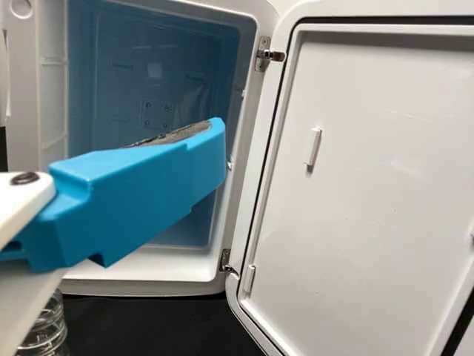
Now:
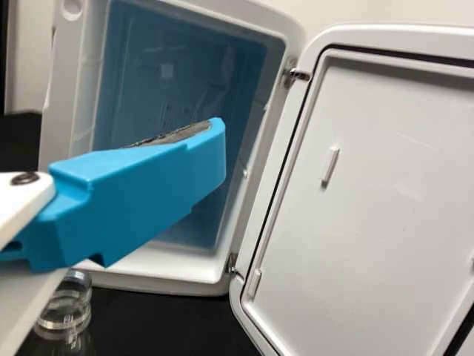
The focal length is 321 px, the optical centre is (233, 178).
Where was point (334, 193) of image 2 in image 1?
[321, 178]
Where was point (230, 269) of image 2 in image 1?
[224, 266]
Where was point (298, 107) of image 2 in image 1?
[275, 90]
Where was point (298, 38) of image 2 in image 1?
[269, 16]
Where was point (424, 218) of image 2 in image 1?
[415, 195]
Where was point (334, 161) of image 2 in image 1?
[317, 143]
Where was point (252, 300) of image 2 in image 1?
[248, 296]
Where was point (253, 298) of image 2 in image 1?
[249, 294]
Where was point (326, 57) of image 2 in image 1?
[300, 32]
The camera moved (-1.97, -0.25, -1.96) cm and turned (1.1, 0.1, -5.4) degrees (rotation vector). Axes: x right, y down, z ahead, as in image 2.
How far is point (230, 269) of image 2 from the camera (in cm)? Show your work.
Match in image 1: (224, 266)
Lens distortion: small
Corrected for the turn = (224, 266) rotated by (-1.1, -0.1, 5.4) degrees = (215, 271)
Shift in x = 215 − 230 = -15 px
Pixels from centre = 215 − 233 = -18 px
Depth = (focal length × move right − pixels from centre × move ahead) ÷ shift = (321 × (-1.97) − (-18) × (-1.96)) ÷ (-15) = (-632.37 − 35.28) ÷ (-15) = -667.65 ÷ (-15) = 44.5 cm
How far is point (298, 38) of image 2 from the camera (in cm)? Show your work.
Match in image 1: (269, 16)
Lens distortion: small
Corrected for the turn = (269, 16) rotated by (-1.1, -0.1, 5.4) degrees = (283, 28)
Shift in x = 283 − 298 = -15 px
Pixels from centre = 283 − 233 = 50 px
Depth = (focal length × move right − pixels from centre × move ahead) ÷ shift = (321 × (-1.97) − 50 × (-1.96)) ÷ (-15) = (-632.37 − (-98)) ÷ (-15) = -534.37 ÷ (-15) = 35.6 cm
